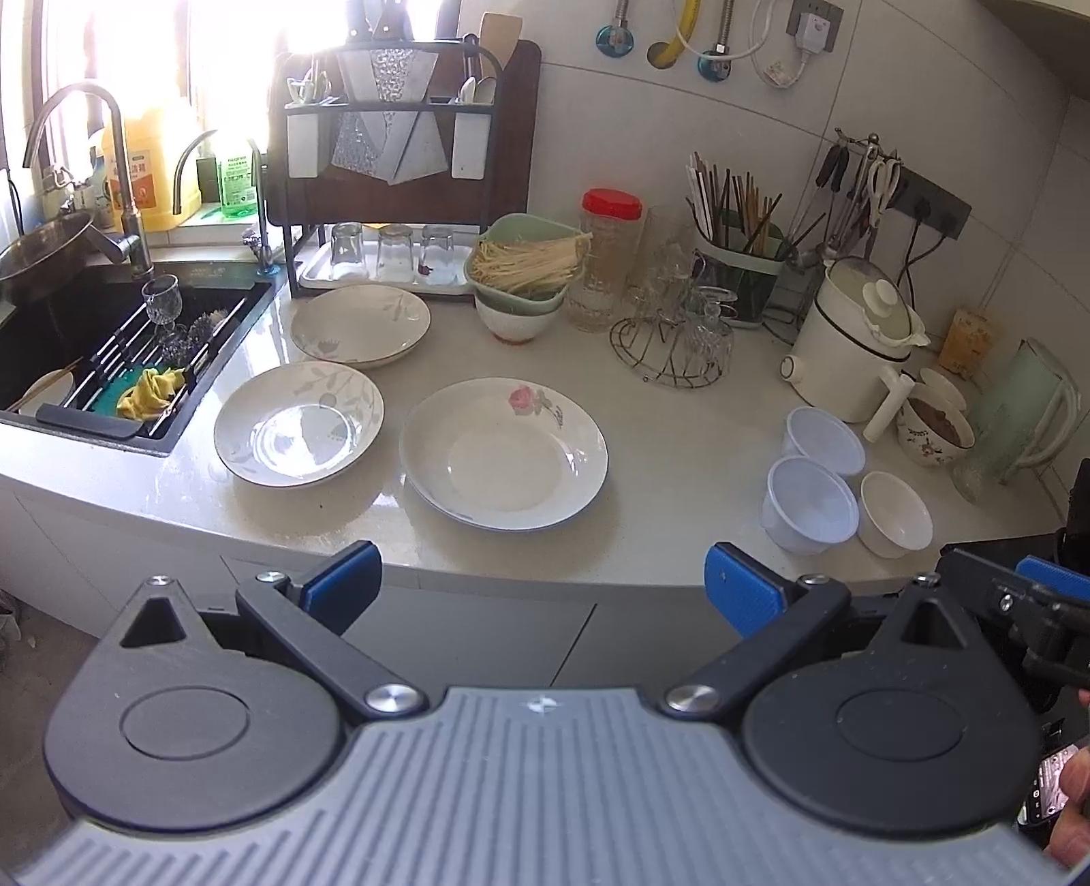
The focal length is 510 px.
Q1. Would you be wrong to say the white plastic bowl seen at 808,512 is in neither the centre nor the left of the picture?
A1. no

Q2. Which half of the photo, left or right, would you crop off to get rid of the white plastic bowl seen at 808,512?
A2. right

